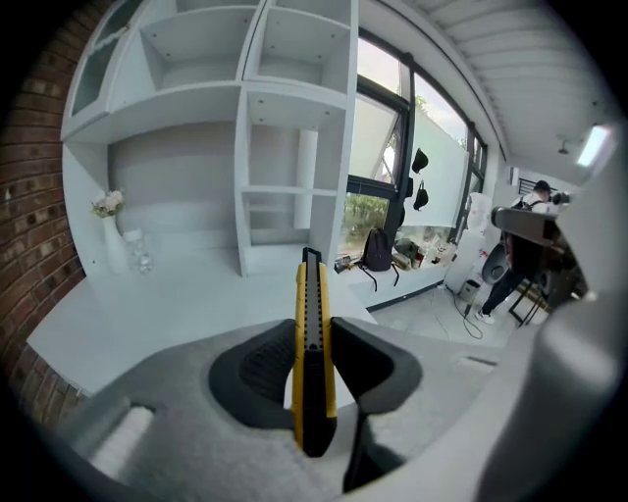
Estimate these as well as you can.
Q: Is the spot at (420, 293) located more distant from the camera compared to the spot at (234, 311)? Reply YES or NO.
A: YES.
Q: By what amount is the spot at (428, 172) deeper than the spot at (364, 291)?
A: 193 mm.
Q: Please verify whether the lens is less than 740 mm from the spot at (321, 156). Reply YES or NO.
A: YES.
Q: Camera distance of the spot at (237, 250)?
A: 562 mm.
